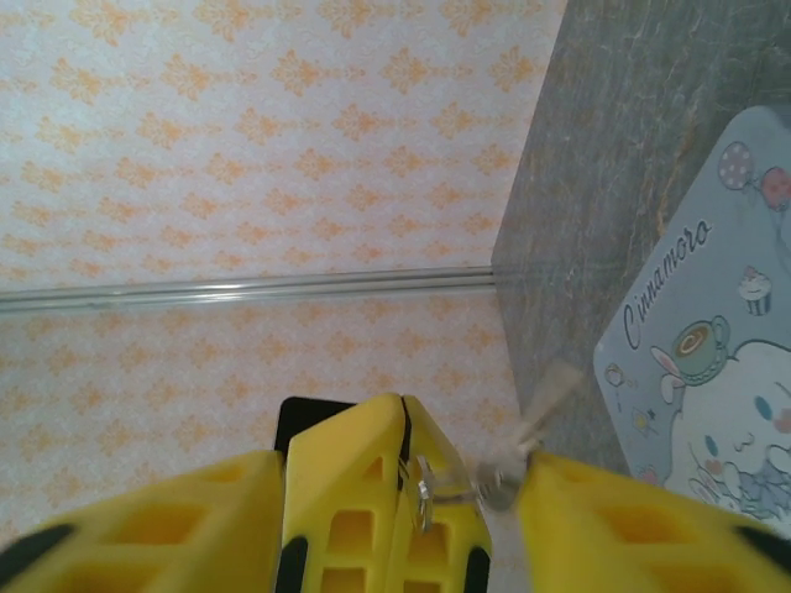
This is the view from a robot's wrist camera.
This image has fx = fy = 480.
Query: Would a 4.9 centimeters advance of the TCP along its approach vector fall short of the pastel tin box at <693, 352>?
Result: yes
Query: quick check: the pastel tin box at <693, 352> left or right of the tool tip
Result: right
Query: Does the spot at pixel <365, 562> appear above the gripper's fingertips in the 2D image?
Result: no
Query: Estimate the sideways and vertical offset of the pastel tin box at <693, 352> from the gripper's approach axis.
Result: 11.9 centimeters to the right, 3.5 centimeters down
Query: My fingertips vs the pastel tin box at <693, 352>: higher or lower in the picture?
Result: lower
